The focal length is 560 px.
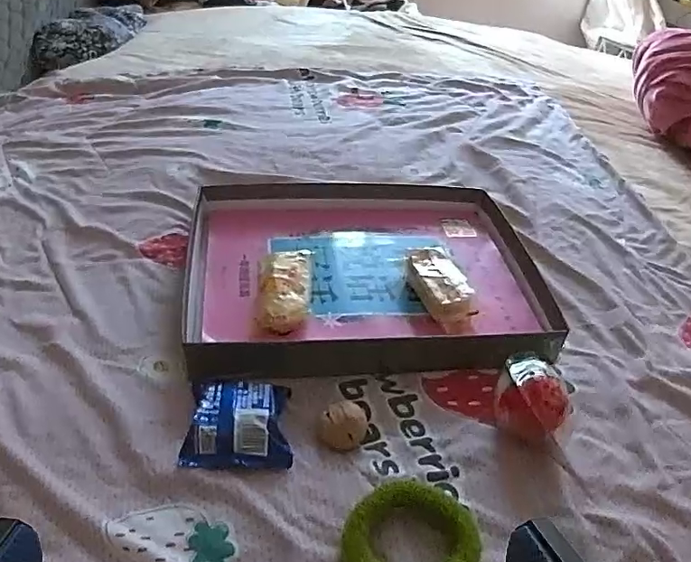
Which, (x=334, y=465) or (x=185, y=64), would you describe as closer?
(x=334, y=465)

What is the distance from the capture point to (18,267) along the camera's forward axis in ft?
1.594

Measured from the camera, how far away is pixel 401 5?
2671 mm

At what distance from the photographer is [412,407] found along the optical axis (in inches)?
15.77

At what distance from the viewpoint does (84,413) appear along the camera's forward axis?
0.359m

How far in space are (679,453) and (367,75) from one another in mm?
870

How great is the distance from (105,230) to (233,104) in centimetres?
37.4

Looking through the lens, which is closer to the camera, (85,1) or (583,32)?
(85,1)

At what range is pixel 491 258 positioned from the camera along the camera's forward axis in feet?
1.813

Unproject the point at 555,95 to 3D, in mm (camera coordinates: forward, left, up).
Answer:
(1107, -459, 411)

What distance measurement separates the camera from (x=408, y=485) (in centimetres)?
31.4

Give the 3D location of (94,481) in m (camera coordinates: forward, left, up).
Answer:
(0.315, 0.161, -0.127)

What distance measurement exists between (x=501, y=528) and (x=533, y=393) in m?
0.090

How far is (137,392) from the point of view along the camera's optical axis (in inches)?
15.04

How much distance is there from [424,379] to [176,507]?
0.693 feet

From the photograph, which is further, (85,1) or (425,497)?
(85,1)

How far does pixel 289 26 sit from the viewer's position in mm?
1456

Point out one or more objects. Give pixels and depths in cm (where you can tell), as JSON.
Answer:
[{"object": "red-orange packet", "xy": [534, 396], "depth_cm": 34.8}, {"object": "pink floor", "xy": [486, 273], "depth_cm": 53.4}, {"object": "blue wrapper", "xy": [238, 425], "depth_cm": 34.6}, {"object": "green fuzzy ring", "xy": [412, 538]}, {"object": "small tan ball", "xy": [340, 425], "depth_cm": 36.1}, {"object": "pink strawberry-print sheet", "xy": [15, 332], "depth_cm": 41.5}]
